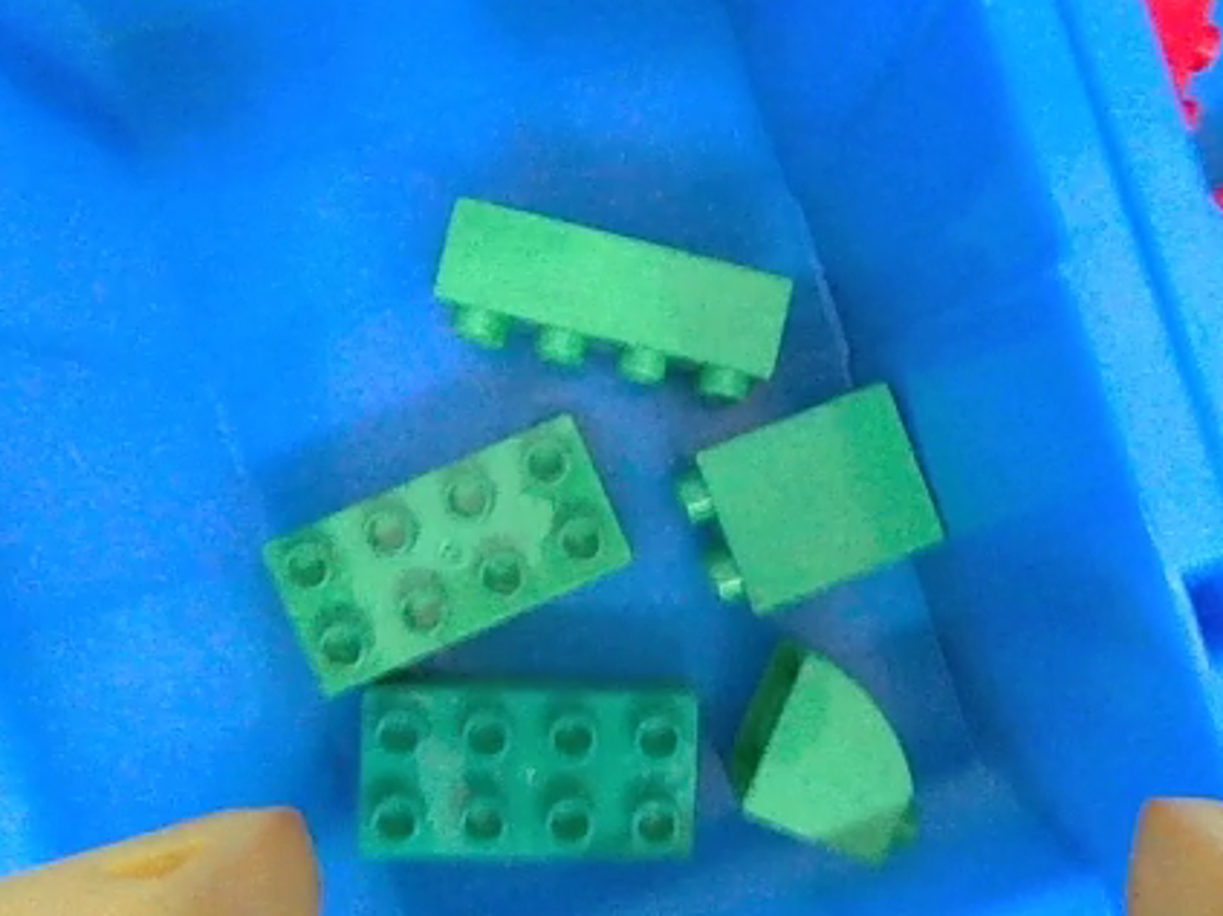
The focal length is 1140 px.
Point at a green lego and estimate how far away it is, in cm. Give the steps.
Location: (582, 284)
Edges: (440, 262), (780, 347)
Apparent span = √((780 − 440)² + (347 − 262)²) = 350 px
Actual span ≈ 6.4 cm
Depth = focal length × actual span ÷ apparent span = 1140 × 6.4 ÷ 350 = 20.8 cm
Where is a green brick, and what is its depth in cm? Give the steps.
Location: (478, 772)
Edges: (363, 768), (695, 778)
Apparent span = √((695 − 363)² + (778 − 768)²) = 332 px
Actual span ≈ 6.3 cm
Depth = focal length × actual span ÷ apparent span = 1140 × 6.3 ÷ 332 = 21.6 cm
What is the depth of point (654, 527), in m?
0.238
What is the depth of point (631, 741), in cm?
21.4
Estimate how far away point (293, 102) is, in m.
0.233
